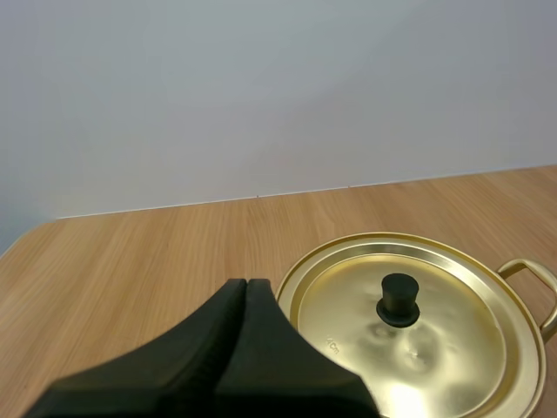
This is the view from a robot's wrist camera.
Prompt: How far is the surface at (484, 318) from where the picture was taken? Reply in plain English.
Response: Maybe 226 mm.

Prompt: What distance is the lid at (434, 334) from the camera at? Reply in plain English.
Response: It's about 213 mm away.

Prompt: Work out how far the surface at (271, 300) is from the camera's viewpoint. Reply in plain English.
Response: The depth is 103 mm.

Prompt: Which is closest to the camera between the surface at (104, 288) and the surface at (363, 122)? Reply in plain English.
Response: The surface at (104, 288) is closer.

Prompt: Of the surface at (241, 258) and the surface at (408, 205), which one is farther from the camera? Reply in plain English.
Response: The surface at (408, 205) is more distant.

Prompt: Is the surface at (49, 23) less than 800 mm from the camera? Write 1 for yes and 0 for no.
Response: 1

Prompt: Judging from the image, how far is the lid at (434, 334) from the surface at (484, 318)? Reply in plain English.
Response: Looks like 42 mm.

